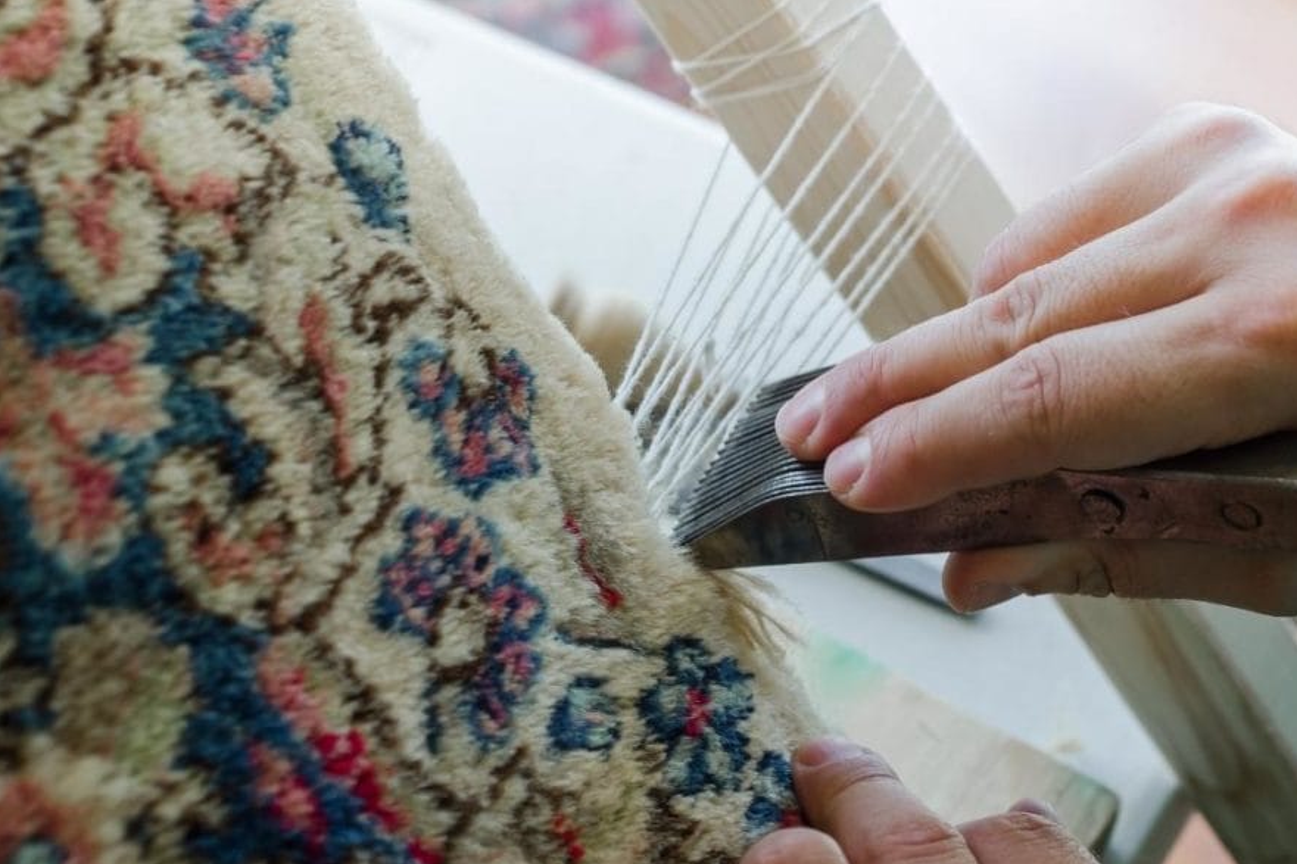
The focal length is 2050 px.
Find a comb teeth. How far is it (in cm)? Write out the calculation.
Location: (748, 465)
Edges: (688, 543), (826, 368)
Span in pixels = √((826 − 688)² + (543 − 368)²) = 223 px
Actual span ≈ 4.7 cm
Depth = focal length × actual span / span in pixels = 2050 × 4.7 / 223 = 43.2 cm
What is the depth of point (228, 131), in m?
0.36
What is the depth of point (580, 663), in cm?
38.2
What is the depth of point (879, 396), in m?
0.41
